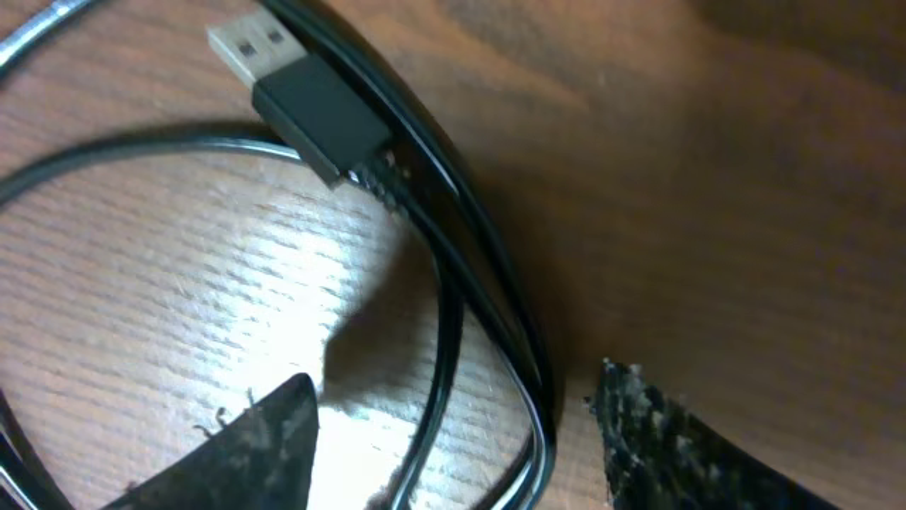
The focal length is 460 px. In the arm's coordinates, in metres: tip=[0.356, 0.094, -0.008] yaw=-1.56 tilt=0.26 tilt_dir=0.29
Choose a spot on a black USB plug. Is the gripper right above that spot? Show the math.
Black USB plug: at (316, 112)
Going straight down, the gripper lands at: (449, 408)
Offset right in the picture ≈ -0.023 m
Offset up in the picture ≈ 0.060 m
Picture right, in the arm's axes = (cos(yaw), sin(yaw)) = (cos(-1.56), sin(-1.56)) = (0.011, -1.000)
Picture up, in the arm's axes = (-sin(yaw), cos(yaw)) = (1.000, 0.011)
Move = offset right × picture right + offset up × picture up = -0.023 × (0.011, -1.000) + 0.060 × (1.000, 0.011) = (0.060, 0.024) m
New position = tip + move = (0.356, 0.094) + (0.060, 0.024) = (0.416, 0.118) m
Length of the move = √(0.060² + 0.024²) = 0.065 m
Lined up (within 0.02 m)? 0.065 ≥ 0.02, so no
